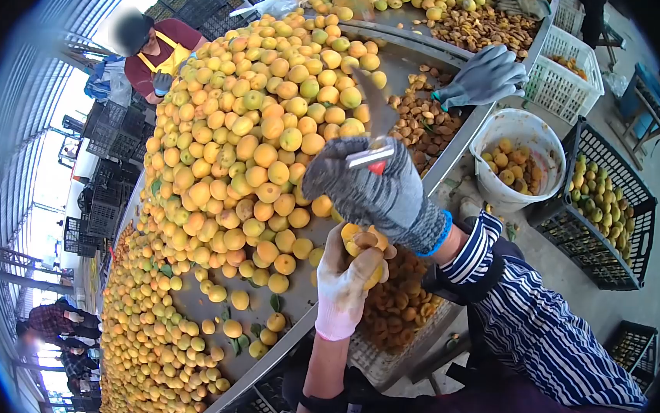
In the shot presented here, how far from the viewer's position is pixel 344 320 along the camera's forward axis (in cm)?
24.5

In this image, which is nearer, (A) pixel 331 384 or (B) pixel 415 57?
(A) pixel 331 384

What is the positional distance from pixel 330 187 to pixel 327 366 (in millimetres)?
238

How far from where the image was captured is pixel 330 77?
19.72 inches

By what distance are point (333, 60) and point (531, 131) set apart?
0.603m

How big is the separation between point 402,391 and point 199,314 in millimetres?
738

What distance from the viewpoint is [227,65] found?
0.481 meters

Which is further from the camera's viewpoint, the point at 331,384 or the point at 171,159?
the point at 171,159

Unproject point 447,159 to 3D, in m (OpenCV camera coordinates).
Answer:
(0.194, -0.080, 0.358)

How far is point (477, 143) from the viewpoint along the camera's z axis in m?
0.547

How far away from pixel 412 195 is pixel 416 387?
79.4 cm

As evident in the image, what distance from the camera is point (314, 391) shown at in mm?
253

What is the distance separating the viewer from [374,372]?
0.519 meters

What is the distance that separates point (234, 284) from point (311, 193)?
0.481 metres

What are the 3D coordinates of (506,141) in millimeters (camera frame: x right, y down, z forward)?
(565, -220, 593)

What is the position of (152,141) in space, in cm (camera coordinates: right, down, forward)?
(-48.6, -18.7, 50.3)

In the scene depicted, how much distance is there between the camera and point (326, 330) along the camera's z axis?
25.3 cm

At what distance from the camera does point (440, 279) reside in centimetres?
25.1

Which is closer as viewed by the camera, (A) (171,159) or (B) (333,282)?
(B) (333,282)

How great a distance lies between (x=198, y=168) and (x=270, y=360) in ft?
1.496

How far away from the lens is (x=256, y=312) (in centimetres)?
50.1
